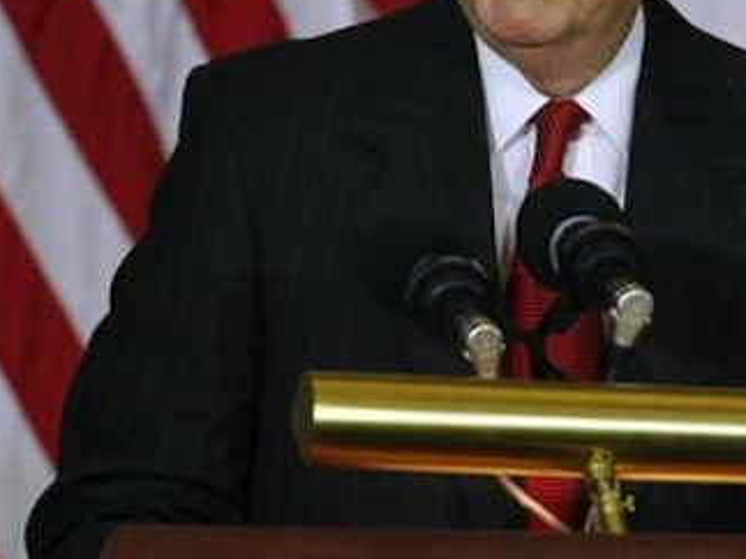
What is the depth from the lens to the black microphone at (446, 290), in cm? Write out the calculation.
Edge pixels: (372, 236), (506, 350)
True span across the view ≈ 9.9 cm
Span in pixels = √((506 - 372)² + (350 - 236)²) = 176 px
Focal length ≈ 14700 px
Distance = focal length · true span / span in pixels = 14700 · 9.9 / 176 = 826.9 cm
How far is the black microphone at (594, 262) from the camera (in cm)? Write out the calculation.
Edge pixels: (604, 189), (604, 346)
True span across the view ≈ 8.8 cm
Span in pixels = 346 - 189 = 157 px
Distance = focal length · true span / span in pixels = 14700 · 8.8 / 157 = 823.9 cm
